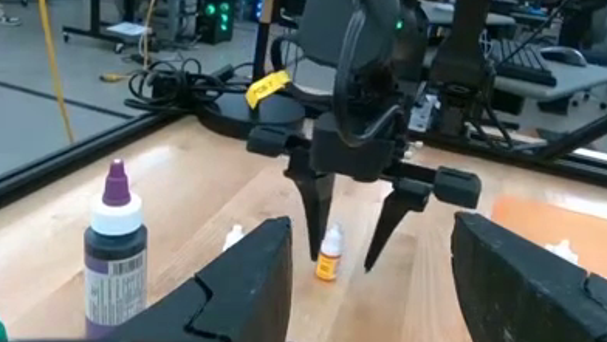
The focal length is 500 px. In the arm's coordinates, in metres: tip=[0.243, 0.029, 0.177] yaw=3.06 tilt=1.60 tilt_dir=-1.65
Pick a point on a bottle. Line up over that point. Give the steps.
Bottle: pixel (116, 237)
Going straight down, the gripper lands: below the picture
Error right in the picture ≈ -0.107 m
Error up in the picture ≈ 0.148 m
Picture right, in the arm's axes = (cos(yaw), sin(yaw)) = (cos(3.06), sin(3.06)) = (-0.997, 0.082)
Picture up, in the arm's axes = (-sin(yaw), cos(yaw)) = (-0.082, -0.997)
Move = error right × picture right + error up × picture up = -0.107 × (-0.997, 0.082) + 0.148 × (-0.082, -0.997) = (0.095, -0.156) m
Goal = tip + move = (0.243, 0.029) + (0.095, -0.156) = (0.338, -0.127) m
Length of the move = √(0.095² + (-0.156)²) = 0.183 m
Lined up already (within 0.02 m)? 0.183 ≥ 0.02, so no
